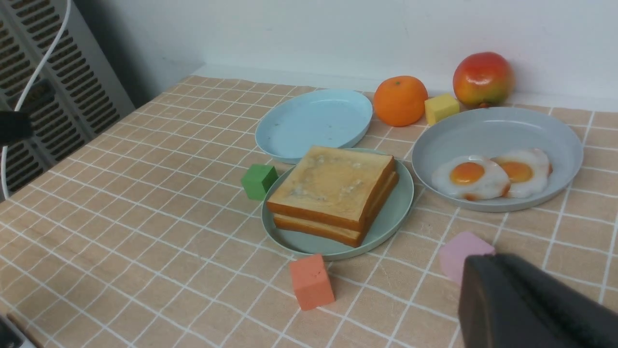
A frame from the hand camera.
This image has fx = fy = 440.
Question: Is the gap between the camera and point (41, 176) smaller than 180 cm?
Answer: yes

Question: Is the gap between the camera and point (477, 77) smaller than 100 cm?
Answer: yes

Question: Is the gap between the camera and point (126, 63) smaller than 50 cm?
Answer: no

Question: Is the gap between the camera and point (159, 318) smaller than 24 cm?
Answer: no

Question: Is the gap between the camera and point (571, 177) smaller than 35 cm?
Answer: no

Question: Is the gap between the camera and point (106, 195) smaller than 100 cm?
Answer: yes

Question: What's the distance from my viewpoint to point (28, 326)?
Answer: 51.0 cm

